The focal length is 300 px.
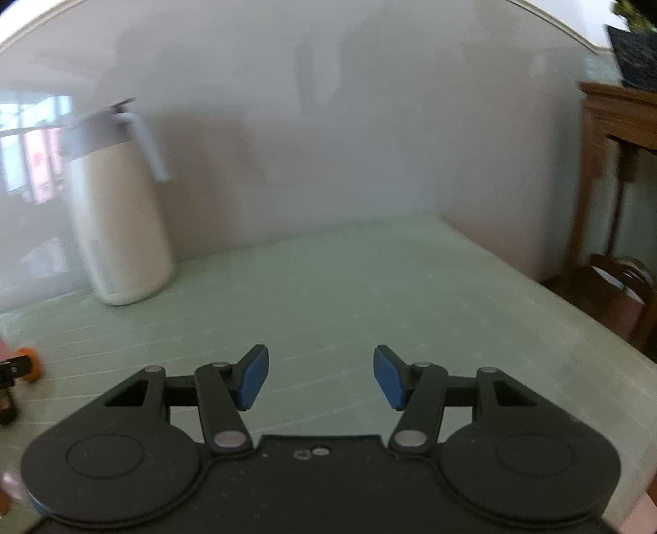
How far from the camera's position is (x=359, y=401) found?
0.684 feet

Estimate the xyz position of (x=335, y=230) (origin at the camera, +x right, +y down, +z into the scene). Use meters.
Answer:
(0.022, -0.082, 0.509)

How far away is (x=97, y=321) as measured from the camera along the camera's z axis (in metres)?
0.328

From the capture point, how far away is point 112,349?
277 millimetres

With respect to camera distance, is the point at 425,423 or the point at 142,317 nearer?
the point at 425,423

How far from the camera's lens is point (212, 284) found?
1.274 feet

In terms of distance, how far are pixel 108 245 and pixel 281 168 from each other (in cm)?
28.2

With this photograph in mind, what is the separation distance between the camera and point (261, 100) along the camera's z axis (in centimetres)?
40.5

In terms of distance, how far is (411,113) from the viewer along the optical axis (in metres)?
0.467

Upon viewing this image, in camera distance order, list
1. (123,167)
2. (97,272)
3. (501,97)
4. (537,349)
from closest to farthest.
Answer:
(537,349), (123,167), (97,272), (501,97)

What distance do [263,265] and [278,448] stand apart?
0.379 meters

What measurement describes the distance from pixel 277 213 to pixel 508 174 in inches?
20.04

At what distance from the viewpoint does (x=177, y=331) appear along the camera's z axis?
302 mm

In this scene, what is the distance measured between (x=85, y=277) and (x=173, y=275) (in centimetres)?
21.0

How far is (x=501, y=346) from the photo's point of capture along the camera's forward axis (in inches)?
9.14

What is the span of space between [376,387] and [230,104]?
427 mm

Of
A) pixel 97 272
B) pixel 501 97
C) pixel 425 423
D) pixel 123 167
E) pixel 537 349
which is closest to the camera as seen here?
pixel 425 423

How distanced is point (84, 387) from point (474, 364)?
1.188 ft

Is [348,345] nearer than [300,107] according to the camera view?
Yes

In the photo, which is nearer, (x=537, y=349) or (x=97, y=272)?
(x=537, y=349)

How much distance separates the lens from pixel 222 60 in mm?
360

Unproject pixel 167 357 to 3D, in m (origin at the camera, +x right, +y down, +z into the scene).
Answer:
(-0.151, 0.076, 0.265)

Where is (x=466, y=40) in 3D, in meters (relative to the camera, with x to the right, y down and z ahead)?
(0.284, -0.471, 0.418)
